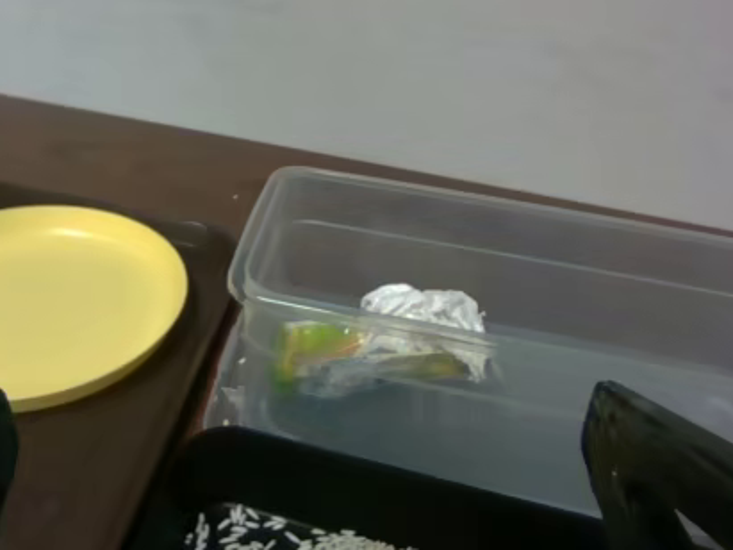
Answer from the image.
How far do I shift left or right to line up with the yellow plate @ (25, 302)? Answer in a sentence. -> In the left-right direction, the yellow plate @ (25, 302) is displaced from the claw by 164 mm to the left.
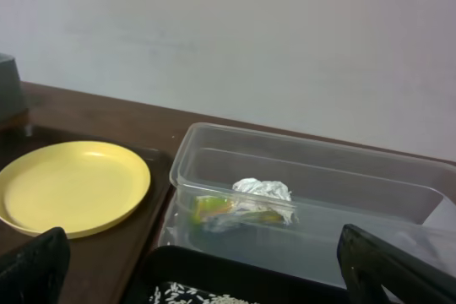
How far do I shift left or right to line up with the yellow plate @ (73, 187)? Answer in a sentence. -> In the left-right direction, the yellow plate @ (73, 187) is displaced from the claw by 164 mm to the left.
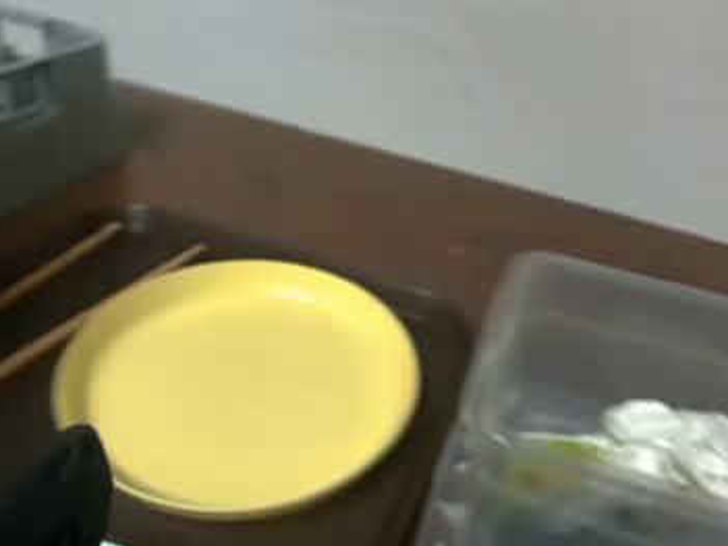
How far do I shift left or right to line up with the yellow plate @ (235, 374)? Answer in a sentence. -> In the left-right direction, the yellow plate @ (235, 374) is displaced from the claw by 109 mm to the left.
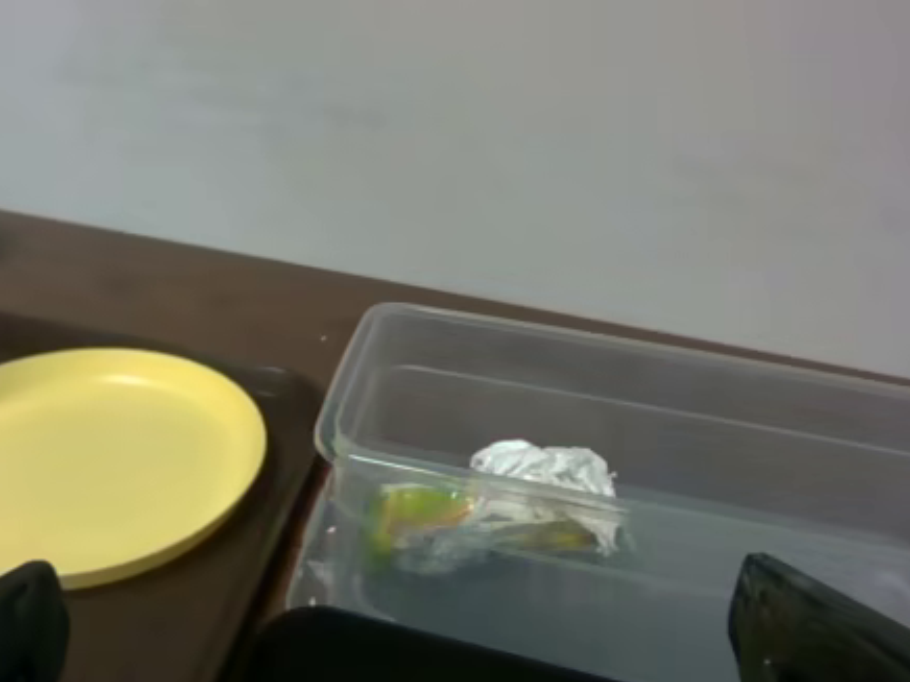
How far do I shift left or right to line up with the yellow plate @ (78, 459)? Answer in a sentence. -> In the left-right direction, the yellow plate @ (78, 459) is displaced from the claw by 165 mm to the left.
